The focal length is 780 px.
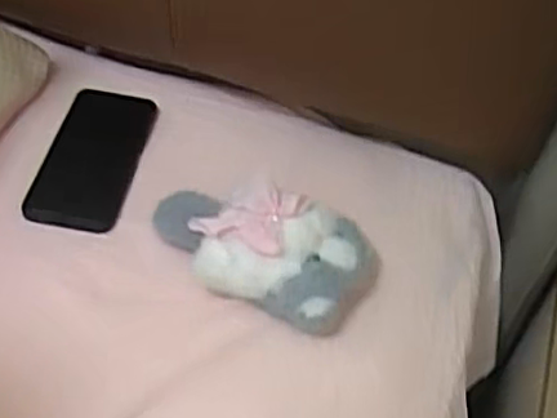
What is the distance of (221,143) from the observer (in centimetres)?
74.3

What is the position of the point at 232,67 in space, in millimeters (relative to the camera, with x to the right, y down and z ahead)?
(-47, -144, 790)

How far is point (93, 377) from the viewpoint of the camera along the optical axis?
1.847 feet

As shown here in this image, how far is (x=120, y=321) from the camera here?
0.595 meters

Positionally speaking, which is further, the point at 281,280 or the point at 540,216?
the point at 540,216

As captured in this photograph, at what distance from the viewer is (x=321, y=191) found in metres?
0.693

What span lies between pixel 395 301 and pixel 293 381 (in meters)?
0.110

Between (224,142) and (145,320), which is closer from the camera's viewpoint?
(145,320)

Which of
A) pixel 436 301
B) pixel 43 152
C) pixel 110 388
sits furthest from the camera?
pixel 43 152

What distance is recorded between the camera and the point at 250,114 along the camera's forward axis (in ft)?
2.503

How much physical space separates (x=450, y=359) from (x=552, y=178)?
198 mm

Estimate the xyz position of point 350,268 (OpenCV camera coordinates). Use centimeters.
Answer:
(5.5, 4.6, 59.7)

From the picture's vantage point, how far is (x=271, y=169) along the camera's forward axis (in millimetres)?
721

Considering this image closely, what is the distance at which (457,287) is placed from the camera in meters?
0.646

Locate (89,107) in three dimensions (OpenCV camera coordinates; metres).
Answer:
(-0.183, -0.098, 0.748)

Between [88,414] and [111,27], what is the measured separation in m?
0.405

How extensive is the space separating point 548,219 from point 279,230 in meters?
0.271

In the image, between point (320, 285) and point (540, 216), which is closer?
point (320, 285)

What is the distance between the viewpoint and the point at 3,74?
0.709 m

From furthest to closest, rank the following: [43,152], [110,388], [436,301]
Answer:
1. [43,152]
2. [436,301]
3. [110,388]

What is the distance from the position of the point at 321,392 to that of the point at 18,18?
0.500 metres

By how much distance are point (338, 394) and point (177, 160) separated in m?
0.278

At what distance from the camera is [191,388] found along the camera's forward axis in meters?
0.560
